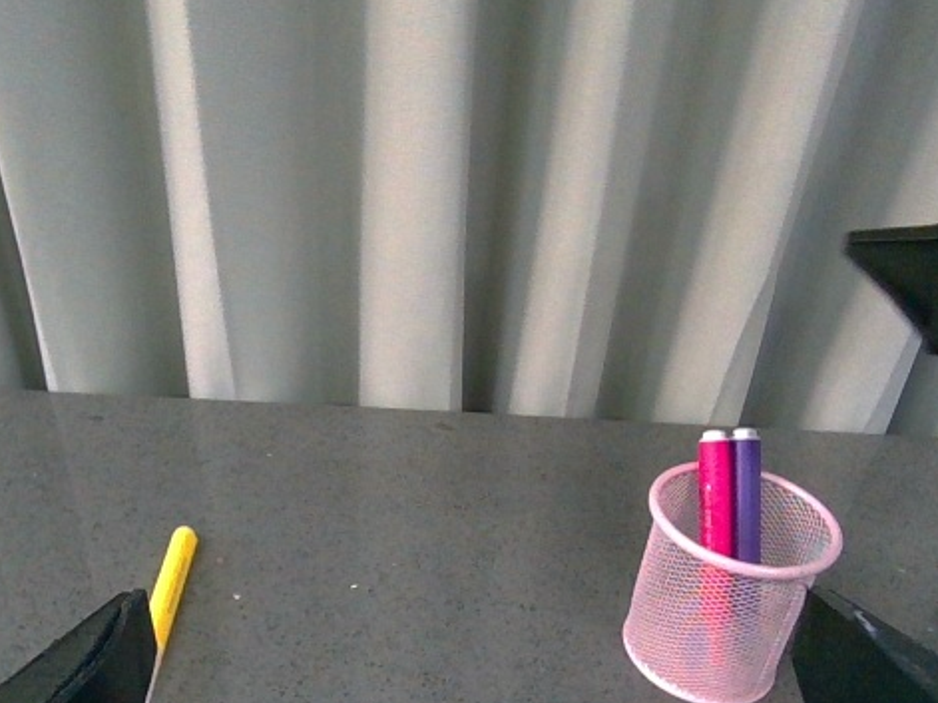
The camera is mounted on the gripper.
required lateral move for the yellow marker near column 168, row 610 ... left
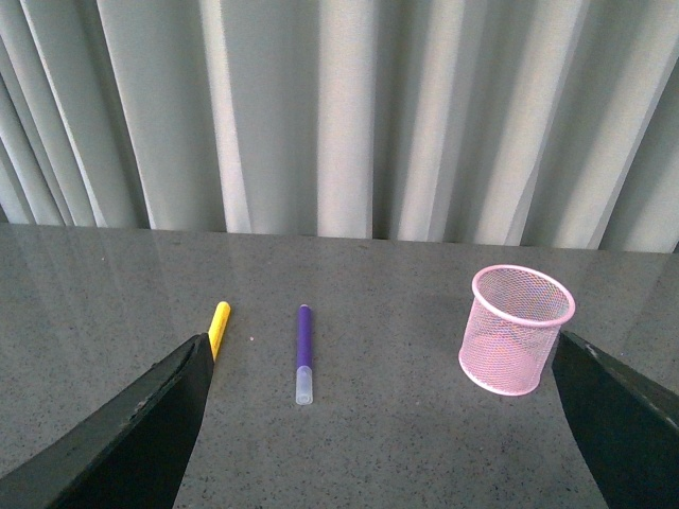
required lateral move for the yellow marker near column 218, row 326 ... left
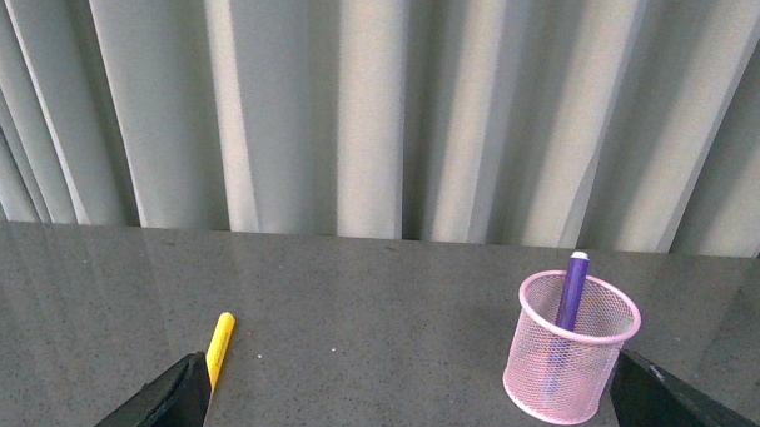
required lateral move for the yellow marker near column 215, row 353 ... left
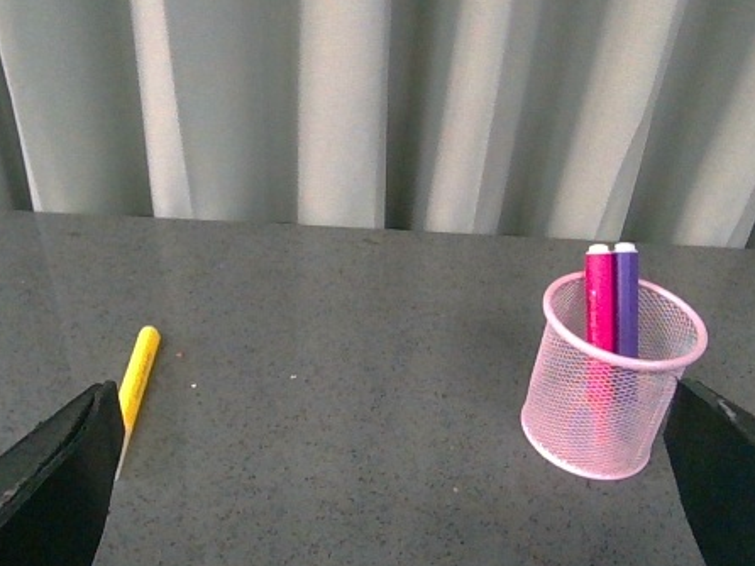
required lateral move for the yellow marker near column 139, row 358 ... left
